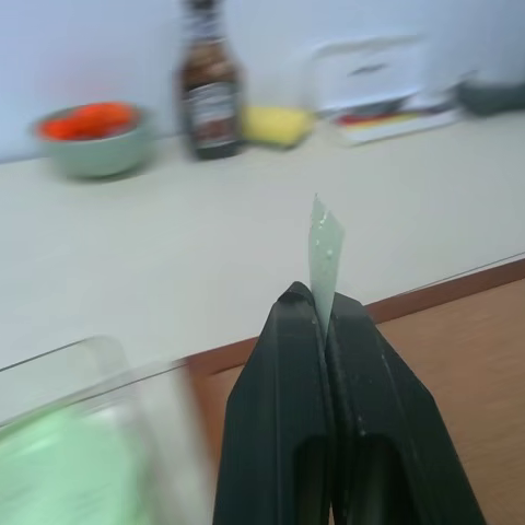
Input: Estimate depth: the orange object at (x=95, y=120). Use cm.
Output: Roughly 49.9 centimetres
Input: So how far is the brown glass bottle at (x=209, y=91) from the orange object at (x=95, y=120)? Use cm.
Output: Roughly 13.8 centimetres
